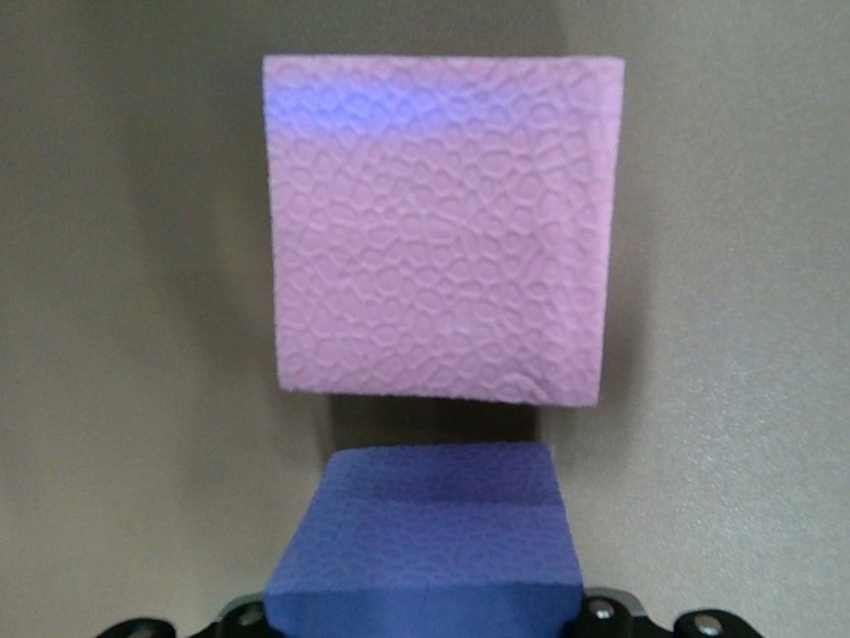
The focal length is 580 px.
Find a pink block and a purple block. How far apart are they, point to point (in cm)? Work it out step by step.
Pink block: at (443, 185), depth ~ 10.0 cm
Purple block: at (427, 579), depth ~ 10.5 cm
Gap in the image plane ~ 7.1 cm
Depth gap = 10.5 - 10.0 = 0.5 cm
Distance = sqrt(gap in the image plane**2 + depth gap**2) = sqrt(7.1**2 + 0.5**2) = 7.1 cm
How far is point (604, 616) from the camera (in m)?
0.111
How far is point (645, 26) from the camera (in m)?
0.143
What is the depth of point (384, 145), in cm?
10.0
